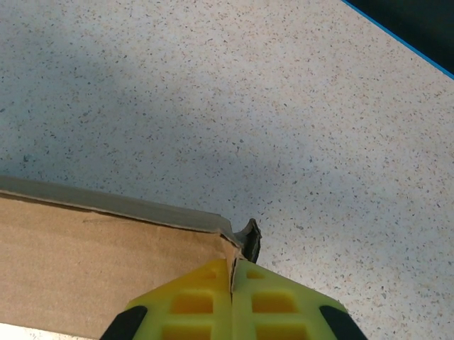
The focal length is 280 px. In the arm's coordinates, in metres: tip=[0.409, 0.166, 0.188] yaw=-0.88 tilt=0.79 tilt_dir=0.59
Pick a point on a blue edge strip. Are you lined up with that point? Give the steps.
Blue edge strip: pixel (429, 60)
Spot straight below the gripper: (212, 269)
Offset right in the image ≈ 0.281 m
Offset up in the image ≈ 0.258 m
Image right, in the arm's axes = (cos(yaw), sin(yaw)) = (cos(-0.88), sin(-0.88)) = (0.637, -0.771)
Image up, in the arm's axes = (-sin(yaw), cos(yaw)) = (0.771, 0.637)
Move = offset right * image right + offset up * image up = 0.281 * (0.637, -0.771) + 0.258 * (0.771, 0.637) = (0.378, -0.052) m
New position = tip + move = (0.409, 0.166) + (0.378, -0.052) = (0.787, 0.114) m
Distance to move = sqrt(0.378^2 + (-0.052)^2) = 0.382 m
Lined up (within 0.02 m)? 0.382 >= 0.02, so no
